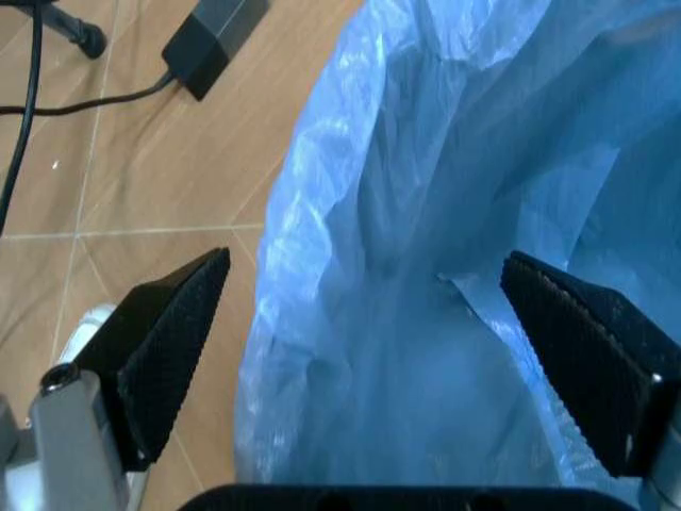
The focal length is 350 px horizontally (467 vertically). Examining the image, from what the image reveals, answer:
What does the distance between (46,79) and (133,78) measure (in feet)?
0.457

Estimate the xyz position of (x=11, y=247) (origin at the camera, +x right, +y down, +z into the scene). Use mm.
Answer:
(-394, -7, 406)

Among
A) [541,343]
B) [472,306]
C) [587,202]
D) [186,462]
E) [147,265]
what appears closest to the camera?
[541,343]

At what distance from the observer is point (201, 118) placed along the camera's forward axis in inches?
15.39

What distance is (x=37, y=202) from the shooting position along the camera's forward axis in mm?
412

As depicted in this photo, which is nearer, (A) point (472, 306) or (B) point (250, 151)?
(A) point (472, 306)

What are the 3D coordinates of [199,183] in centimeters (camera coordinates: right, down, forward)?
(-15.4, -5.9, 37.5)

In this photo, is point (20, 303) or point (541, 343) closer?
point (541, 343)

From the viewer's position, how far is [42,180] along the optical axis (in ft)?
1.371

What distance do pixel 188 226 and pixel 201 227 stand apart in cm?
1.5

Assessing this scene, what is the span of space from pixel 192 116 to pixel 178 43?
0.197 feet

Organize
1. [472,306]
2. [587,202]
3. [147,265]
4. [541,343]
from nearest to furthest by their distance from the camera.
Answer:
[541,343], [587,202], [472,306], [147,265]

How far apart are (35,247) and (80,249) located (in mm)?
64

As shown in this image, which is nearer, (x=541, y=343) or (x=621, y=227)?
(x=541, y=343)

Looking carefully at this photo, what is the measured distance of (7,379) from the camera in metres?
0.369

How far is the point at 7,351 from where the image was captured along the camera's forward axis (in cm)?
37.7

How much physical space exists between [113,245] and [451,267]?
0.358 metres

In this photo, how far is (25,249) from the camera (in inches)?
15.79

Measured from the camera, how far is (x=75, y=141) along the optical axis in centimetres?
42.0

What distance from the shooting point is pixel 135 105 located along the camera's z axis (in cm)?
41.3

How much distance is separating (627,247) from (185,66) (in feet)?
1.373

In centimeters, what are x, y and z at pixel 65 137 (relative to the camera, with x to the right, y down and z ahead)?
(-34.4, -11.1, 42.4)

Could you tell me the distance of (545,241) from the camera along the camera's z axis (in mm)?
231
